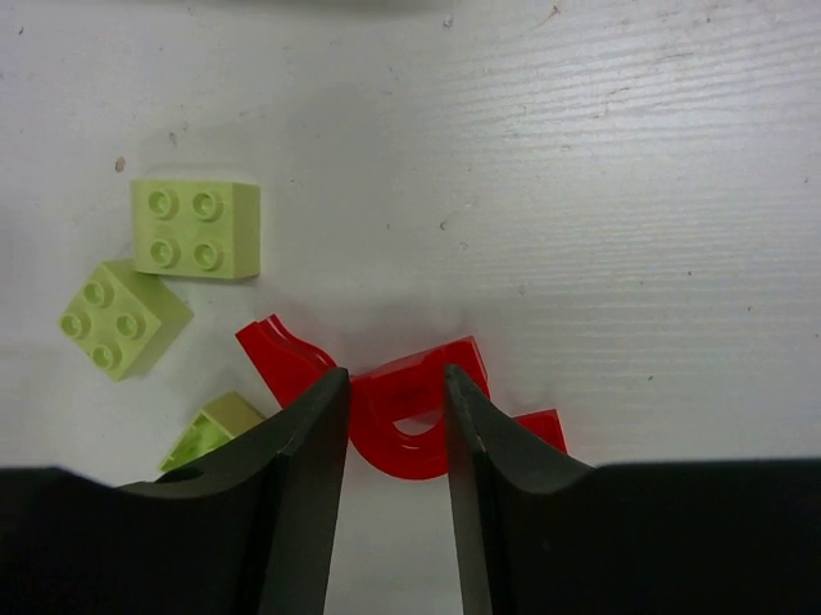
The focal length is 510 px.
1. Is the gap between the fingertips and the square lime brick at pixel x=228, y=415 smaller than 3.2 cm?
no
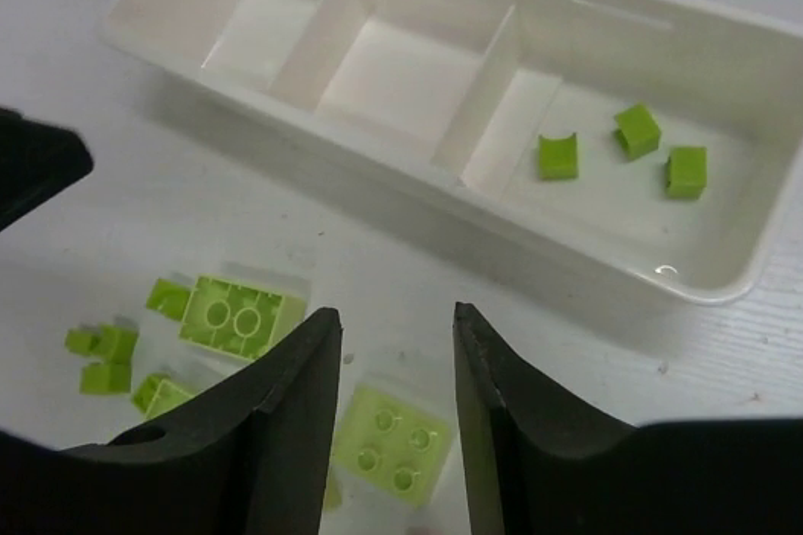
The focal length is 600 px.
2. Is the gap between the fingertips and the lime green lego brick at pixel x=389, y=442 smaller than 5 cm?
no
